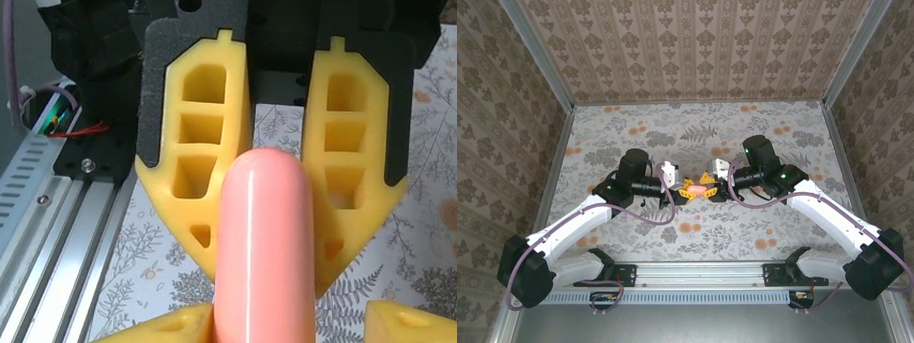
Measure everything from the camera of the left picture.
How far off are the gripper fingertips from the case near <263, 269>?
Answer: 1.9 centimetres away.
